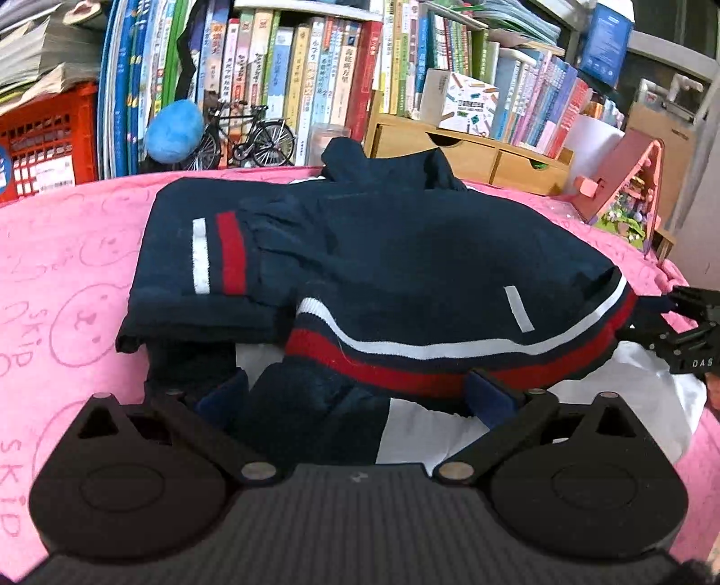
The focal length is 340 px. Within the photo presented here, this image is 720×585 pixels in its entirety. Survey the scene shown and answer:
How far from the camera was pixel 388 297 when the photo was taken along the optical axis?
0.610 feet

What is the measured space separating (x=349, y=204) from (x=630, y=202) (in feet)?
1.885

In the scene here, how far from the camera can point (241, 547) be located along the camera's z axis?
40 mm

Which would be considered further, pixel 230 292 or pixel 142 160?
pixel 142 160

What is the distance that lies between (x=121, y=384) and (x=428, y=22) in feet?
1.932

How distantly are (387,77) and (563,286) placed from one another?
1.314 ft

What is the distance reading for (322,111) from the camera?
41.6 cm

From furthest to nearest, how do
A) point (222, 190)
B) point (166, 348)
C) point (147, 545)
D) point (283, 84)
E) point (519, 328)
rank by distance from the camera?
point (283, 84) → point (222, 190) → point (519, 328) → point (166, 348) → point (147, 545)

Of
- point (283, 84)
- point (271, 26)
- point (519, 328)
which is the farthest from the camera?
point (283, 84)

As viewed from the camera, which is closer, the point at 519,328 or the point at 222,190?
the point at 519,328

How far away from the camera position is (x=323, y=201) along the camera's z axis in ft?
0.893

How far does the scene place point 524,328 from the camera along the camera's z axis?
19.8cm

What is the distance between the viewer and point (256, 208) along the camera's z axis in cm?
22.3

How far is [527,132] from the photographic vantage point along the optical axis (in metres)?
0.554

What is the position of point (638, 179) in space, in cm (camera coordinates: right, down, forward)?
(53.3, -21.3, 44.9)

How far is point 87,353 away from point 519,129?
689 mm

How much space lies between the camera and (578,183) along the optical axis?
0.533 metres

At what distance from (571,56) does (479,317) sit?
73.3 centimetres

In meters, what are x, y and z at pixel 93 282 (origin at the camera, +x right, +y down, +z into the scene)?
(-0.184, -0.007, 0.181)

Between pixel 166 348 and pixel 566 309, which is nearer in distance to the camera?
pixel 166 348

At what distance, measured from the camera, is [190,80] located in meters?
0.301

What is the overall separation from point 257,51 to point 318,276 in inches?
13.37

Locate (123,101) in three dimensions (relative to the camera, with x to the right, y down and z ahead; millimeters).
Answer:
(-267, -217, 267)
